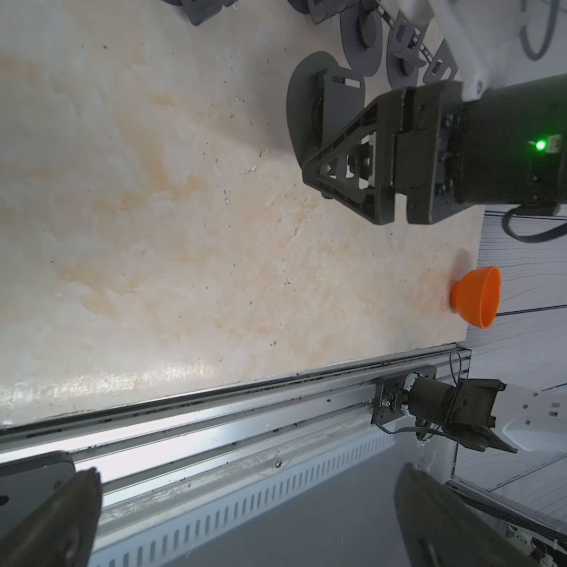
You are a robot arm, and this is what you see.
Operator: Give me the width of the orange bowl at (474, 292), please. A rough figure will do.
Robot: Somewhere near 89 millimeters.
